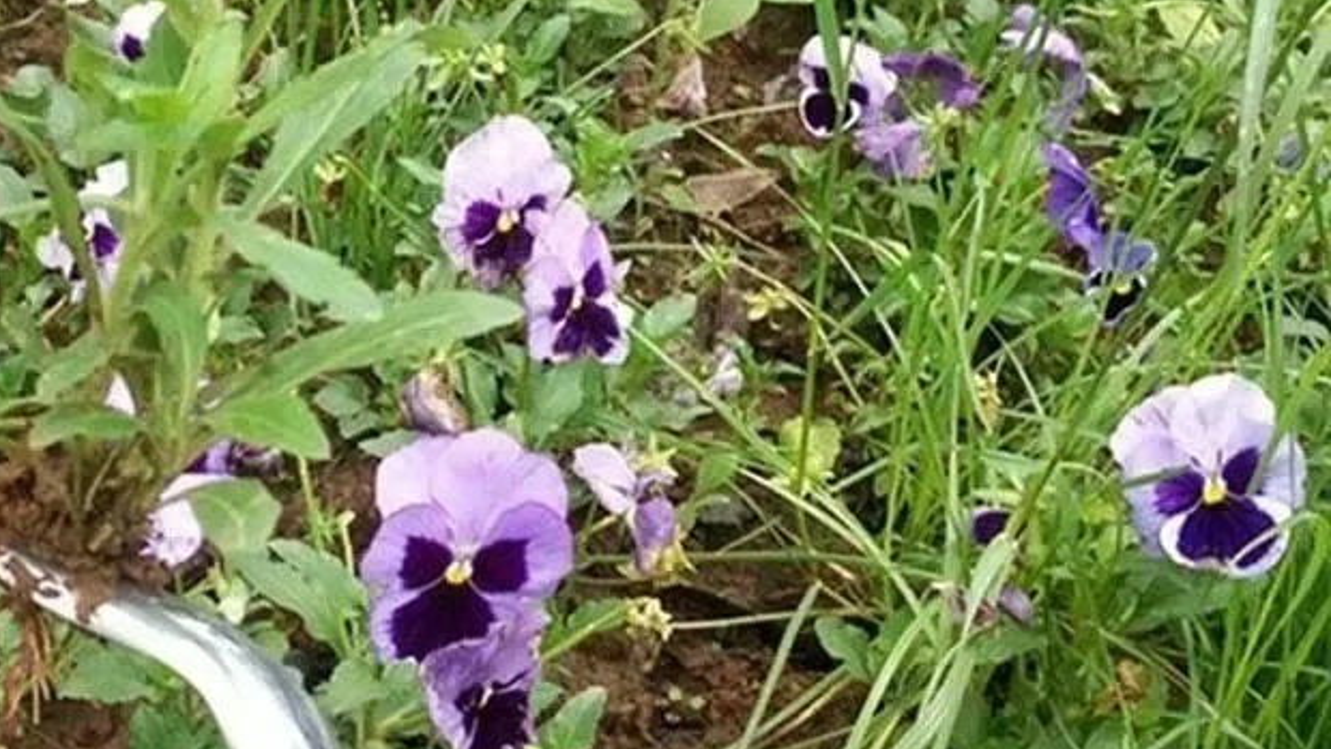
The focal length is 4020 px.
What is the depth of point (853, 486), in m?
1.066
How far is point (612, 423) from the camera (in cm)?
102.3
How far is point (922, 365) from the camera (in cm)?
104.6
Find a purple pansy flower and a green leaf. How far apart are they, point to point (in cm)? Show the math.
Purple pansy flower: at (462, 539), depth ≈ 85.4 cm
Green leaf: at (387, 338), depth ≈ 80.5 cm
Difference across the image ≈ 4.2 cm
Depth difference = 85.4 - 80.5 = 4.9 cm
Total distance = √(difference across the image² + depth difference²) = √(4.2² + 4.9²) = 6.5 cm
